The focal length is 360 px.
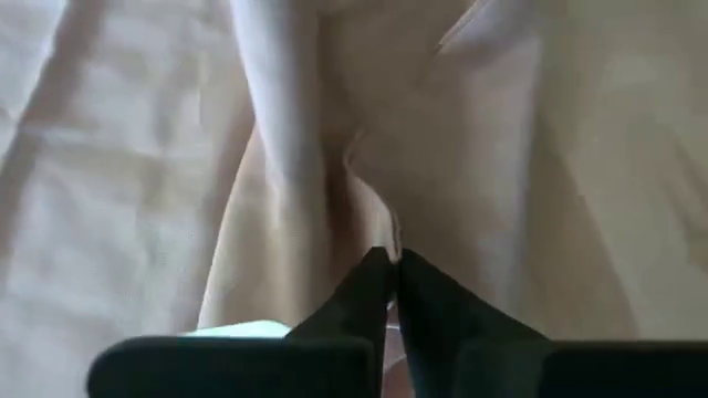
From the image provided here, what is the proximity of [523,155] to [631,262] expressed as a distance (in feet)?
0.171

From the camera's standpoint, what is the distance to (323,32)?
152mm

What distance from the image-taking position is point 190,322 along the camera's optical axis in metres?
0.136

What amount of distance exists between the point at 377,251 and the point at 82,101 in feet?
0.528

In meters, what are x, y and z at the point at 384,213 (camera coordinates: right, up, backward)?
(0.010, -0.004, -0.134)

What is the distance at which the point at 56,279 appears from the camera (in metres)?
0.147

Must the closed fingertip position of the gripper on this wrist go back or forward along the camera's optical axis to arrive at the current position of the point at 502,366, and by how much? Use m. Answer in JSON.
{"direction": "back", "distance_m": 0.066}

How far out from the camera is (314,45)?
5.89 inches

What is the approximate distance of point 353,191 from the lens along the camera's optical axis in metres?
0.140

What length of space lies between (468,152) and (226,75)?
0.110m

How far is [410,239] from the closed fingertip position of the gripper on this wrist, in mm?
28

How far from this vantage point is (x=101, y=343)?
138 millimetres

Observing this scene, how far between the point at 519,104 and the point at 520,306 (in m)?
0.077

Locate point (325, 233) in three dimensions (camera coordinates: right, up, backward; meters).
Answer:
(-0.012, -0.012, -0.138)

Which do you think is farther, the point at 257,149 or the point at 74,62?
the point at 74,62

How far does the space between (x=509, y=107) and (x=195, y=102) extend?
0.133 metres

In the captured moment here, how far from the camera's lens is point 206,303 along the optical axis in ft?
0.447

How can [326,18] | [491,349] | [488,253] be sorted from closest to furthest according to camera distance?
[491,349], [488,253], [326,18]

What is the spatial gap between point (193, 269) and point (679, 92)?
0.655ft

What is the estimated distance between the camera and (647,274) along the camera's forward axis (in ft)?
0.404

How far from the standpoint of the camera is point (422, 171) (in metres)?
0.139

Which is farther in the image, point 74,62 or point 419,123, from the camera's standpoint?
point 74,62

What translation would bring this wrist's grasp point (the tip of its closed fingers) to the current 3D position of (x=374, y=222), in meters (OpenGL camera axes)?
(-0.003, 0.011, -0.026)

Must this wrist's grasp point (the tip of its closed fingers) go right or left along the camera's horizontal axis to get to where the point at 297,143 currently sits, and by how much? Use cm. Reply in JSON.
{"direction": "left", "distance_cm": 3.3}

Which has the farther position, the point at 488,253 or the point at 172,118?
the point at 172,118

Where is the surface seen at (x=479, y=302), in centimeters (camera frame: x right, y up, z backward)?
(2.5, -2.0, -7.1)

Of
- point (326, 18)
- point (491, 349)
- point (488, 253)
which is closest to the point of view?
point (491, 349)
